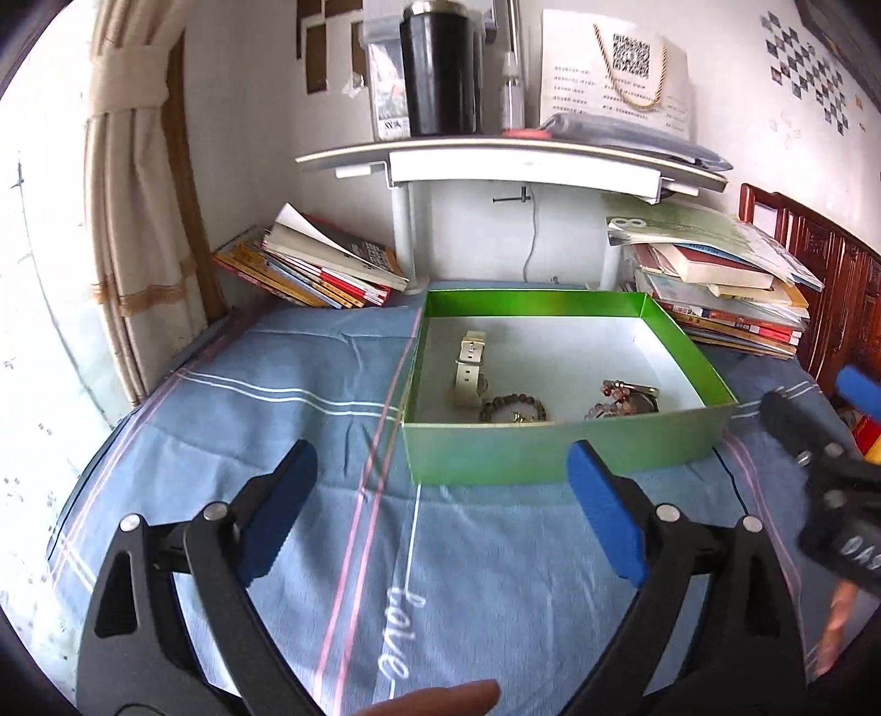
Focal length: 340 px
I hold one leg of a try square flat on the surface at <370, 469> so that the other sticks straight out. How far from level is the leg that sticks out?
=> About 90 deg
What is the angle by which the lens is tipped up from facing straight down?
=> About 54 deg
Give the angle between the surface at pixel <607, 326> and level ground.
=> About 79 deg
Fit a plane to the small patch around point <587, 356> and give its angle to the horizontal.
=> About 2 deg
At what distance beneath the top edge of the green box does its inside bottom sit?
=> About 7.0 centimetres
